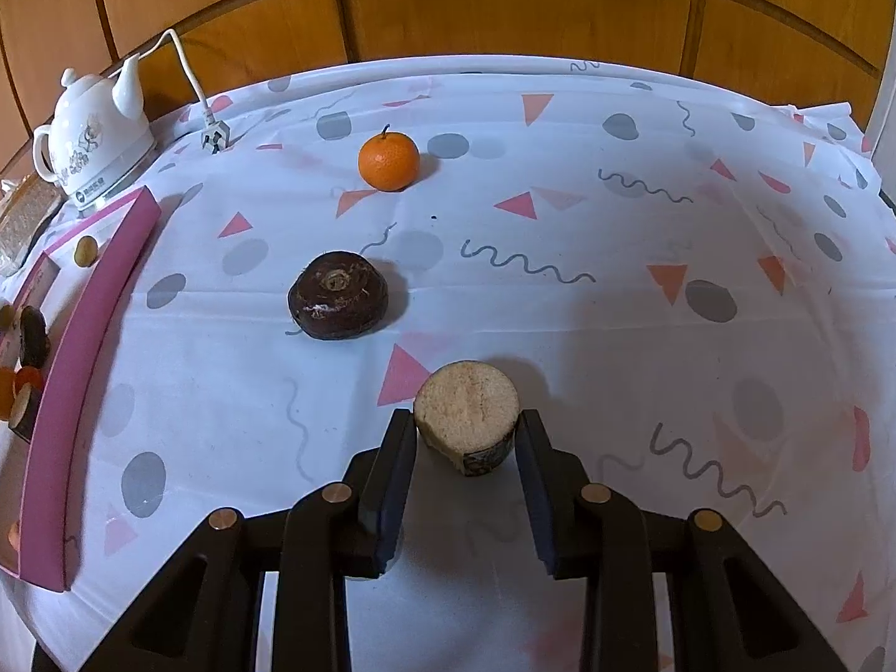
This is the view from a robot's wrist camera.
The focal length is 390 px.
What distance separates the cloth from the camera? Report lengths in mm. -> Depth: 182 millimeters.
Jaw opening for the dark brown fruit at (339, 297)? Report lengths in mm. -> Around 40 millimeters, I'd say.
Which is nearer to us in this shot, the dark brown fruit at (339, 297) or the orange at (387, 159)? -> The dark brown fruit is the nearer one.
So how far is the orange at (387, 159) from the cloth at (686, 269)? Report lengths in mm. -> roughly 182 millimeters
